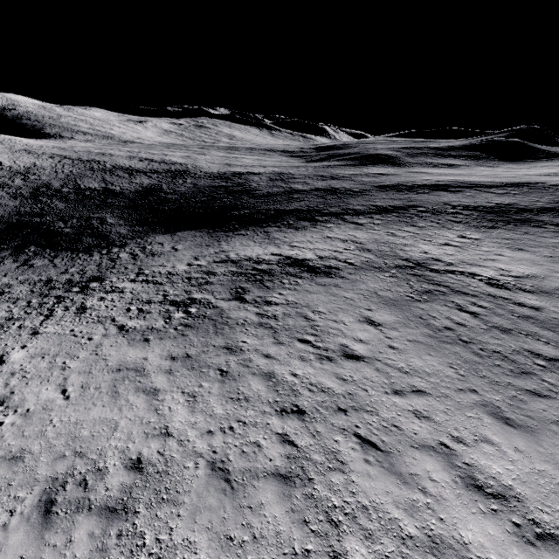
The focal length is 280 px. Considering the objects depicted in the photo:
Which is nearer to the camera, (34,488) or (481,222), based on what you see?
(34,488)

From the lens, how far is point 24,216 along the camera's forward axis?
4878 cm

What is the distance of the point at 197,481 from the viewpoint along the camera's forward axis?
7078 mm

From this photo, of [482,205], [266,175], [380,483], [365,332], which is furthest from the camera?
[266,175]

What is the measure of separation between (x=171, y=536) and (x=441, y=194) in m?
48.4

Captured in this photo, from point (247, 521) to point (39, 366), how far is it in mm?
12408

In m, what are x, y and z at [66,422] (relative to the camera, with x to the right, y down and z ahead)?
(-7.09, 4.76, 9.32)

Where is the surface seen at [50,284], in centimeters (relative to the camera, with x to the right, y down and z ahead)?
(-2238, 47, 2728)

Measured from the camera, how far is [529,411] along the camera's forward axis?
841 centimetres

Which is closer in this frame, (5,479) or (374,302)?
(5,479)

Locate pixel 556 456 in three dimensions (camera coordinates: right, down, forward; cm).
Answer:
(706, 450, 711)

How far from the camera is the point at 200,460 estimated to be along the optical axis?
7621 millimetres

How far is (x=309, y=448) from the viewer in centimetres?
776

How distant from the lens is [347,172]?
72.0 meters

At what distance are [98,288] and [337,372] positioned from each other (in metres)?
22.6

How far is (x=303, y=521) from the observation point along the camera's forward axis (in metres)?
6.10

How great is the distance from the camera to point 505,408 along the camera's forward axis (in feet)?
28.2

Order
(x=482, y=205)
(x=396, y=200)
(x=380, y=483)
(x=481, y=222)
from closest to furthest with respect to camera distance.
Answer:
(x=380, y=483) → (x=481, y=222) → (x=482, y=205) → (x=396, y=200)

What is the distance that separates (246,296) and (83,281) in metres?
18.8

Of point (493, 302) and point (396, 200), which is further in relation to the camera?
point (396, 200)

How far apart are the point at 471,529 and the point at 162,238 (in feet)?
134

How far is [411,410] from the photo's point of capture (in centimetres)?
871

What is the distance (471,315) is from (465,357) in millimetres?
3788
